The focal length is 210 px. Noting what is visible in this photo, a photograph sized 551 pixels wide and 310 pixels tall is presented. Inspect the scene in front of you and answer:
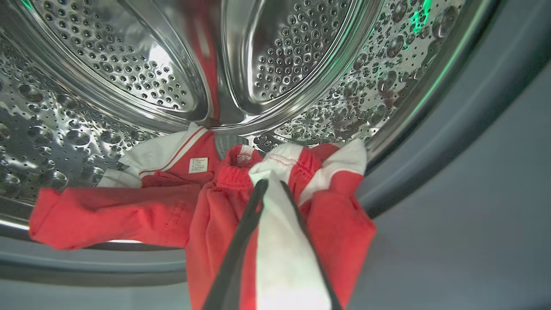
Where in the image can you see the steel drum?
(279, 52)

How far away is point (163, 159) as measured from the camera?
288mm

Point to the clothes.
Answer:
(129, 215)

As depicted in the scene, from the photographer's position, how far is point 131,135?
12.43 inches

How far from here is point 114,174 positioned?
245 millimetres
